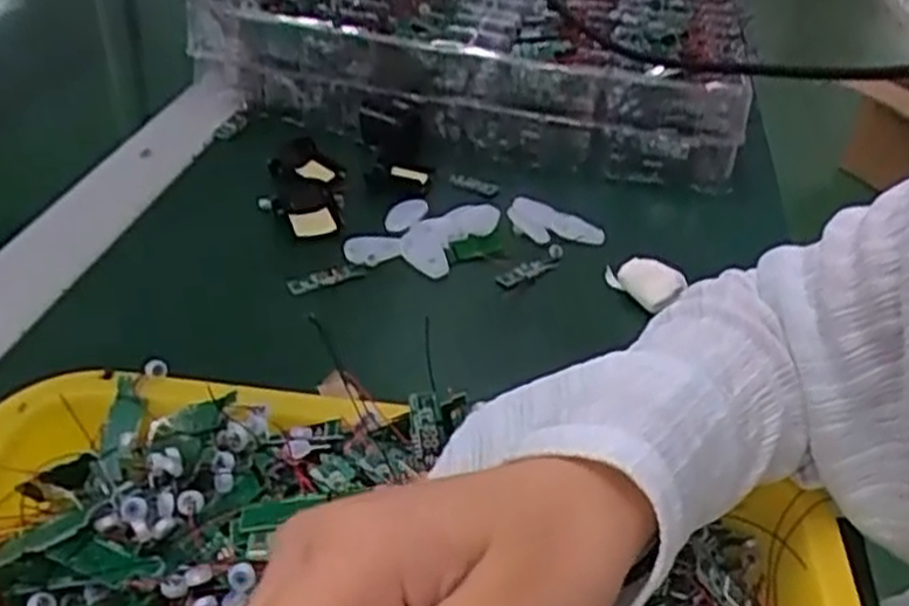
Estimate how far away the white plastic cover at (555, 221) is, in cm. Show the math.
Opposite edges: (507, 208), (602, 245)
True span ≈ 6.5 cm
Apparent span = √((602 - 507)² + (245 - 208)²) = 102 px
Focal length ≈ 880 px
Distance = focal length · true span / apparent span = 880 · 6.5 / 102 = 56.1 cm
